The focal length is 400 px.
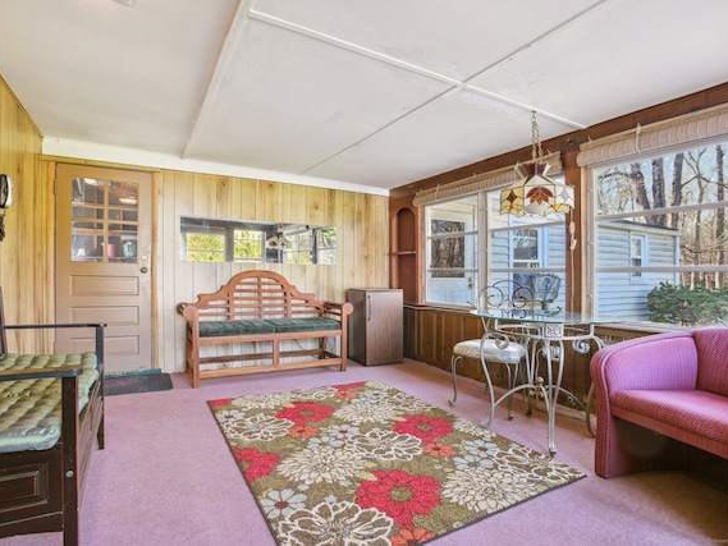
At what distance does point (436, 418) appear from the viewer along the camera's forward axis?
112 inches

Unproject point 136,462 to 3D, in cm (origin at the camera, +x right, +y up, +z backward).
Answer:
(-125, -104, -219)

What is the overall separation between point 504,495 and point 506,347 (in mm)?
1221

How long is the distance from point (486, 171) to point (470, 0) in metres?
2.50

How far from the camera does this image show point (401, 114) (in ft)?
9.74

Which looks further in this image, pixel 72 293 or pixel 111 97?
pixel 72 293

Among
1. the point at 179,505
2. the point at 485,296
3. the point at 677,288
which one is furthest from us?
the point at 485,296

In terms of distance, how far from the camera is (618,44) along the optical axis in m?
2.01

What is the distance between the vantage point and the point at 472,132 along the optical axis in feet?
10.9

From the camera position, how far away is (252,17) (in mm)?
1836

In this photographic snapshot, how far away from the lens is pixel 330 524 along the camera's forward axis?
5.38 feet

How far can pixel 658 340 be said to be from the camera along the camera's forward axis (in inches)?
86.6

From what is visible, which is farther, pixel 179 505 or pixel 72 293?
pixel 72 293

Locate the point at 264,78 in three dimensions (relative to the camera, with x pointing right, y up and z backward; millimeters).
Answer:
(-609, 1190, -2431)

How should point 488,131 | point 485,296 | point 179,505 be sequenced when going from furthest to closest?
1. point 485,296
2. point 488,131
3. point 179,505

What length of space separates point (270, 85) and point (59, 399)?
2031 mm

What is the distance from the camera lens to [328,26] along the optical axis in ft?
6.24

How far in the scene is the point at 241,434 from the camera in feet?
8.36

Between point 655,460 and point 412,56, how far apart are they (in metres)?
2.55

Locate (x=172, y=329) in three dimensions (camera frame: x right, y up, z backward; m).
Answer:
(-2.01, -0.59, -4.17)

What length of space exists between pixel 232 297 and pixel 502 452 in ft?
10.2

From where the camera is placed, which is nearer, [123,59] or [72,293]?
[123,59]

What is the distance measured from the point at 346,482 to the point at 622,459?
56.3 inches
